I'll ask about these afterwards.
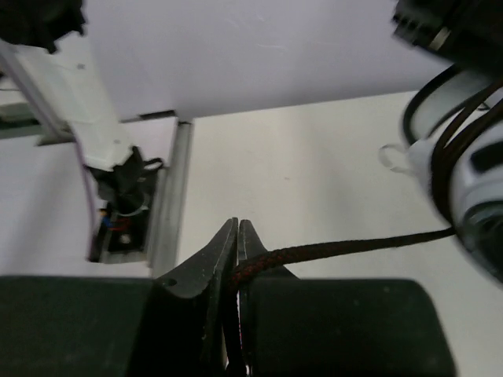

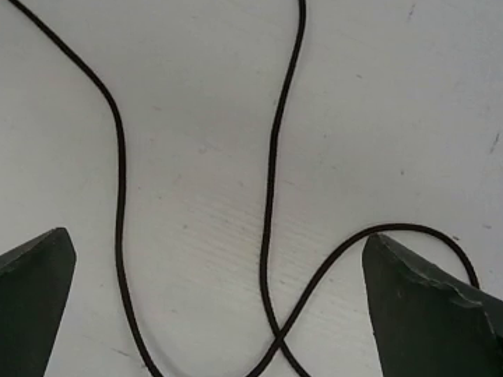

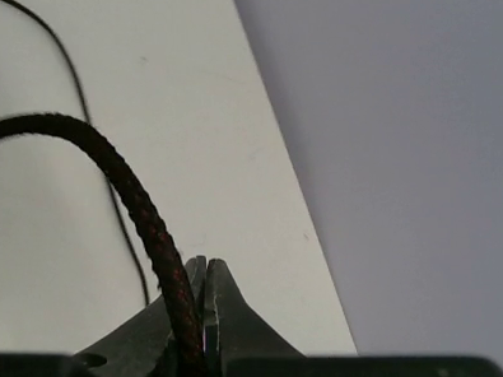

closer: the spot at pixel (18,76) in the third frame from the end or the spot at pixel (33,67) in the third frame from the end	The spot at pixel (33,67) in the third frame from the end.
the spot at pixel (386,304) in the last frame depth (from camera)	65.6 centimetres.
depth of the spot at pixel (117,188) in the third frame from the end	52.5 centimetres.
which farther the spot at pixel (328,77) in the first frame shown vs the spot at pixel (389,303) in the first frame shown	The spot at pixel (328,77) in the first frame shown.
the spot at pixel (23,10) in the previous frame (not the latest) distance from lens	35.2 centimetres.
